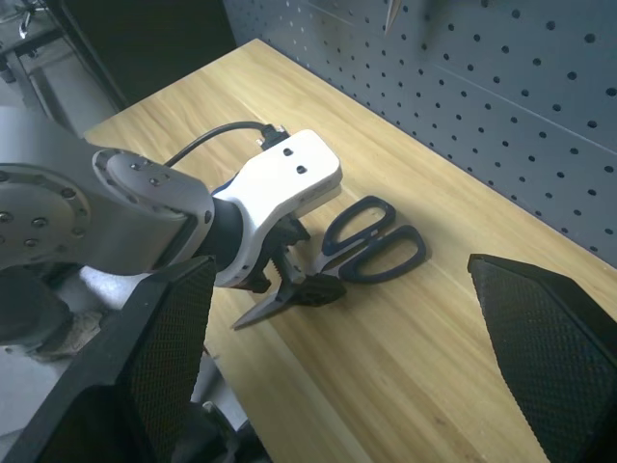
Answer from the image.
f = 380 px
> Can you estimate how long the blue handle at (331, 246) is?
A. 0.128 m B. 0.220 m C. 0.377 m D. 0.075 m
D. 0.075 m
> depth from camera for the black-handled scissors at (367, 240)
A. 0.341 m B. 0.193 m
A. 0.341 m
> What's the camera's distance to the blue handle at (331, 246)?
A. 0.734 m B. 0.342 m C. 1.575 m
B. 0.342 m
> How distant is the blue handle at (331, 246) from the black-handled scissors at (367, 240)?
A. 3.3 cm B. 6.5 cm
A. 3.3 cm
